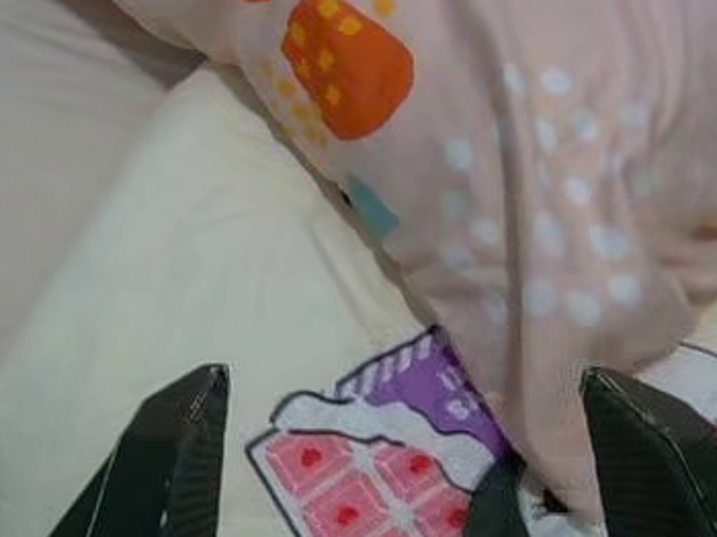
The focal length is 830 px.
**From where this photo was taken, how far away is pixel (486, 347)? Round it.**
35cm

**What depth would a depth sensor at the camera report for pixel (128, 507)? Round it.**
8cm

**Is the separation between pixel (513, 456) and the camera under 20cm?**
no

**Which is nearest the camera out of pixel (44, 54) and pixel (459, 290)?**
pixel (459, 290)

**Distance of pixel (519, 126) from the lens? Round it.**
34cm

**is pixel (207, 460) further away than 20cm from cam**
no

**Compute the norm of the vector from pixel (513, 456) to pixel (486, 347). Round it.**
5cm

